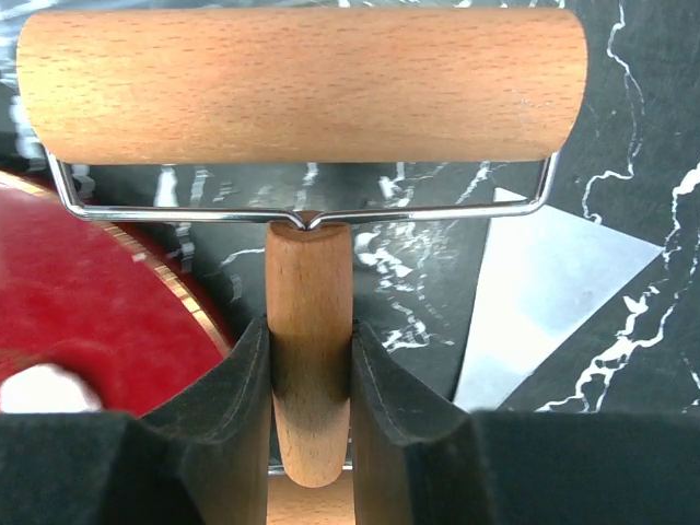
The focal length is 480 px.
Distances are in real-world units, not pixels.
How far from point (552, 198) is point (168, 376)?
220 millimetres

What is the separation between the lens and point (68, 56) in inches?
3.24

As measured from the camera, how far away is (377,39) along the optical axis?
0.283 ft

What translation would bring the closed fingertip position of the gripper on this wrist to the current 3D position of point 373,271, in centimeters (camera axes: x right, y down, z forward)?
(2.9, -1.4, 8.8)

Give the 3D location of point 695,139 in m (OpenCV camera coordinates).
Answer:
(0.144, -0.052, 0.207)

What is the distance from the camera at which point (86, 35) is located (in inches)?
3.28

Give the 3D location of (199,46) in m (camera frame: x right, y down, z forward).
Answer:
(-0.027, -0.039, 0.084)

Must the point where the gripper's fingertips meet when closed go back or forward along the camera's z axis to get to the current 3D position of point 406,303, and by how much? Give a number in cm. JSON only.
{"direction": "forward", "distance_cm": 9.5}

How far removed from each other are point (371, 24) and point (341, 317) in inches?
2.64

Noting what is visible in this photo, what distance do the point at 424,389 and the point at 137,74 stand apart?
3.06 inches

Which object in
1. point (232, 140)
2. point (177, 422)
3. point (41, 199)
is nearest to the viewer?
point (177, 422)

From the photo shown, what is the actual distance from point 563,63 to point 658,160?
15.5 cm

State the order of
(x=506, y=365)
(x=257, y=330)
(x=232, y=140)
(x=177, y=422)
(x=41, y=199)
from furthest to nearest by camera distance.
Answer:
(x=506, y=365) → (x=41, y=199) → (x=257, y=330) → (x=232, y=140) → (x=177, y=422)

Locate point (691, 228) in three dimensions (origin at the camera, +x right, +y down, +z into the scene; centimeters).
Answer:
(15.4, -1.6, 22.3)

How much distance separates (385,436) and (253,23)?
74 mm

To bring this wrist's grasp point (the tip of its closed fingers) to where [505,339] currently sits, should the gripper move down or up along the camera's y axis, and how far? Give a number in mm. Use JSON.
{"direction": "down", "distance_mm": 21}

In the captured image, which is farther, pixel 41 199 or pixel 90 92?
pixel 41 199

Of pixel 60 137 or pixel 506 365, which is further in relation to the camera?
pixel 506 365

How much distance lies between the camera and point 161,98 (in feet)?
0.277

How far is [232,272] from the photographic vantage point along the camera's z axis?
23.9 cm

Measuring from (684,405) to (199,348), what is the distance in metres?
0.264

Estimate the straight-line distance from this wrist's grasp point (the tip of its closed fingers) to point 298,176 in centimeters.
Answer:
9.1

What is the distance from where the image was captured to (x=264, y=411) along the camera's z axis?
0.309 ft

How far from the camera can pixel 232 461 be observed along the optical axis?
0.205ft

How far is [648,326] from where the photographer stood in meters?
0.244

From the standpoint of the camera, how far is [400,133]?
9.2cm

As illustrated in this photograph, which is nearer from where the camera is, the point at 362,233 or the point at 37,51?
the point at 37,51
